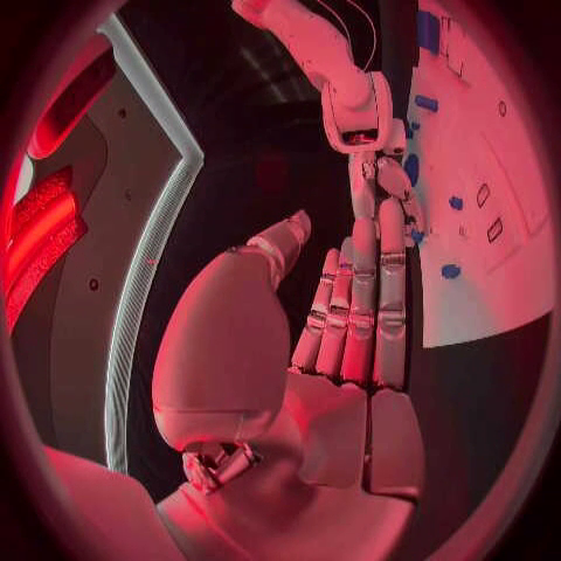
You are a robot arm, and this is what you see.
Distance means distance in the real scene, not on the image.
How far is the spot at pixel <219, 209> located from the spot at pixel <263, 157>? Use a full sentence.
A string stretched from the spot at pixel <219, 209> to the spot at pixel <263, 157> would measure 48.1 centimeters.
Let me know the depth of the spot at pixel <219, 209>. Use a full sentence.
In this image, the depth of the spot at pixel <219, 209> is roughly 105.5 centimeters.
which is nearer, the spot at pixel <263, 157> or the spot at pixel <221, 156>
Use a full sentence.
Checking the spot at pixel <263, 157> against the spot at pixel <221, 156>, the one with less depth is the spot at pixel <263, 157>.
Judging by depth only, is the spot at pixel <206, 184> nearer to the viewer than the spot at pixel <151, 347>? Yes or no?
No.
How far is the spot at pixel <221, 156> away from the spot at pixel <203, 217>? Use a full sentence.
As the crow flies, the spot at pixel <221, 156> to the spot at pixel <203, 217> is 66.3 centimeters.
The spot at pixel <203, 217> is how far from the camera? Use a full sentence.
The spot at pixel <203, 217> lies at roughly 108.3 centimeters from the camera.
